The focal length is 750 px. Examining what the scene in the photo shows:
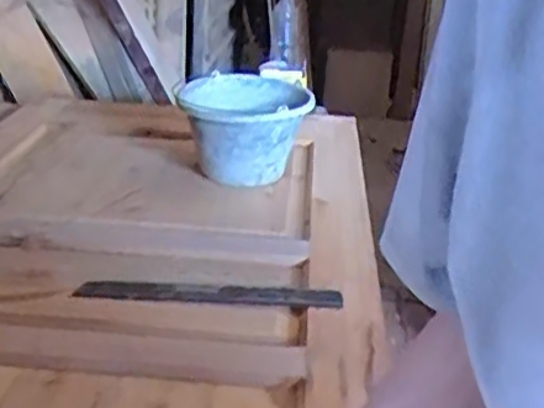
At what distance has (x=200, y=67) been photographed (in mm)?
2896

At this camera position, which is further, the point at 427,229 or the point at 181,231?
the point at 181,231

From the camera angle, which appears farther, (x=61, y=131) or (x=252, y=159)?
(x=61, y=131)

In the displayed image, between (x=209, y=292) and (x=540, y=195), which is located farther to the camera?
(x=209, y=292)

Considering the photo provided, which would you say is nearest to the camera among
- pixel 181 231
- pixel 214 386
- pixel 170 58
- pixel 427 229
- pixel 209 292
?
pixel 427 229

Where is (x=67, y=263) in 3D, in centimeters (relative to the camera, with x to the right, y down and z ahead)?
(-31.5, 9.1, 113.9)

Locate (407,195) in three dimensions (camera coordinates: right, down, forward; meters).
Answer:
(0.079, -0.005, 0.442)

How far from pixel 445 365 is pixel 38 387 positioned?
21.27 inches

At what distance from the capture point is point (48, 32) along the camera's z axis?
8.540ft

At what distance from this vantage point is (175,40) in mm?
2683

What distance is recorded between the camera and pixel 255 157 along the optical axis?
4.569 feet

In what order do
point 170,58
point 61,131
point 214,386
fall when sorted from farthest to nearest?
point 170,58
point 61,131
point 214,386

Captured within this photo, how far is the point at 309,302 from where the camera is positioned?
1037 mm

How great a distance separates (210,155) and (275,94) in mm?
186

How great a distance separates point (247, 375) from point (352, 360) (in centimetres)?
12.8

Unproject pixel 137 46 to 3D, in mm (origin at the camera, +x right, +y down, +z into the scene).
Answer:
(-443, -520, 2451)

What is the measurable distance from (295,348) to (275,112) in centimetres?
55.5

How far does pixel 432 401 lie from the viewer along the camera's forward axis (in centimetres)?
46.7

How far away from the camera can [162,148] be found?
1.650 meters

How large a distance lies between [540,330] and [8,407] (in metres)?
0.645

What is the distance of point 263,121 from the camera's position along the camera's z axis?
54.42 inches

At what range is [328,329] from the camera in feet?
3.210

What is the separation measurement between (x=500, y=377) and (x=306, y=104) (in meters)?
1.138
